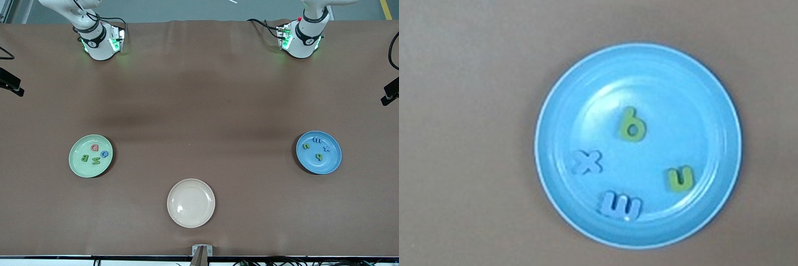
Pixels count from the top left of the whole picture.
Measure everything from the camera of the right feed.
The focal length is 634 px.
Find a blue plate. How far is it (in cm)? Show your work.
Position in the image: (692, 90)
Opposite edges: (535, 145), (741, 145)
Apparent span = 741 - 535 = 206 px
Physical span ≈ 20.0 cm
Distance from the camera = focal length * physical span / apparent span = 634 * 20.0 / 206 = 61.6 cm
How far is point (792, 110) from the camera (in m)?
0.638
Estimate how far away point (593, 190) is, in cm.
63.1
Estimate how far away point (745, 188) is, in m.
0.640
